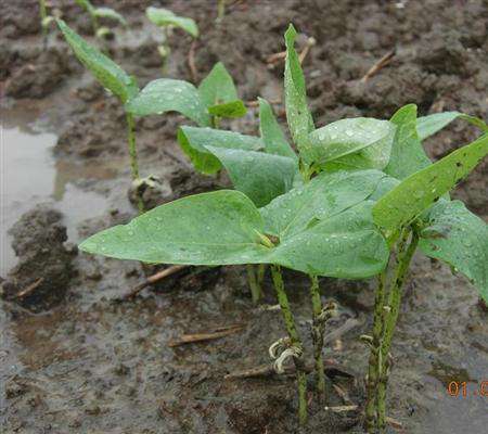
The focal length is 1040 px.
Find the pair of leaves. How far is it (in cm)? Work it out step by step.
Location: (247, 231)
Endpoints: (80, 246), (373, 227)
Size in the image = sqrt((373 - 80)**2 + (246 - 227)**2) = 294 px
Physical size ~ 11.9 cm
Depth = focal length * physical size / size in the image = 1040 * 11.9 / 294 = 42.1 cm
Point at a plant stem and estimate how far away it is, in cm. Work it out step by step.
Location: (293, 341)
Endpoints: (277, 265), (305, 423)
Size in the image = sqrt((305 - 277)**2 + (423 - 265)**2) = 160 px
Physical size ~ 7.2 cm
Depth = focal length * physical size / size in the image = 1040 * 7.2 / 160 = 46.8 cm
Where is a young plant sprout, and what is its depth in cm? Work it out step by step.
Location: (111, 85)
Endpoints: (61, 20), (143, 208)
Size in the image = sqrt((143 - 61)**2 + (208 - 20)**2) = 205 px
Physical size ~ 11.0 cm
Depth = focal length * physical size / size in the image = 1040 * 11.0 / 205 = 55.8 cm
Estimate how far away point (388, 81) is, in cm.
69.8
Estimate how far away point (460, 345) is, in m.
0.542
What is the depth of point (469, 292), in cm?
57.4
